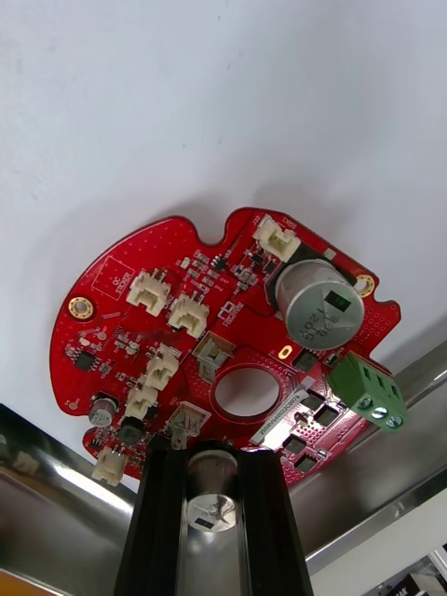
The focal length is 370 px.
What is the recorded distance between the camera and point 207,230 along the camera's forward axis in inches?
3.94

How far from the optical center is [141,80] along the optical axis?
0.083 metres

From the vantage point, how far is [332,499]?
5.01 inches

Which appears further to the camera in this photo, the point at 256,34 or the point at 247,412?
the point at 247,412

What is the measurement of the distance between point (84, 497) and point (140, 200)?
105 mm

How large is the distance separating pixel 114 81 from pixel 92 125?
0.011m

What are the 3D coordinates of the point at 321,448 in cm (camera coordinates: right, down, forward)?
(3.3, 5.0, 11.3)

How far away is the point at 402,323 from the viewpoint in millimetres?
126

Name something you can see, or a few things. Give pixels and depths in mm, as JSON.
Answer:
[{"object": "round red circuit board", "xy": [224, 344], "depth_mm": 96}]

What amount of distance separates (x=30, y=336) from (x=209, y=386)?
2.07 inches

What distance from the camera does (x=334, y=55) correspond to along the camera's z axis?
88 millimetres

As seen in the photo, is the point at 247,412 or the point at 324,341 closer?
the point at 324,341

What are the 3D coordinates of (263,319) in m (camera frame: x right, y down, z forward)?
(0.012, 0.008, 0.094)

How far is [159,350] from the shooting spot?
0.094 meters

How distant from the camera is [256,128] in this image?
9.2 cm

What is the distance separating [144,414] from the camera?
98mm
